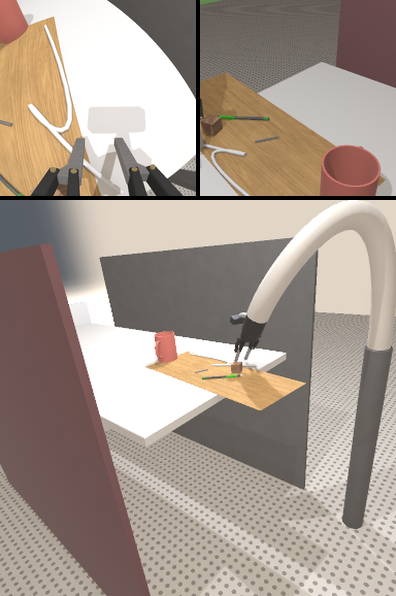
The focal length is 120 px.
[request] What's the distance to the mug at (x=3, y=20) from the camera position?
[reply] 163 millimetres.
[request] Find the distance between the mug at (x=3, y=20) and the pen at (x=2, y=178).
[reply] 286 millimetres.
[request] Of the two, pixel (x=142, y=43) and the pen at (x=2, y=178), which one is farther back?
[reply] Pixel (x=142, y=43).
[request] Verify: pixel (x=7, y=157) has smaller depth from the camera than pixel (x=46, y=18).
[reply] Yes.
[request] From this vantage point, how far off is pixel (x=31, y=23)?
[reply] 244 millimetres.
[request] Checking: how far is pixel (x=7, y=17) from my camera right now?
[reply] 165 millimetres.
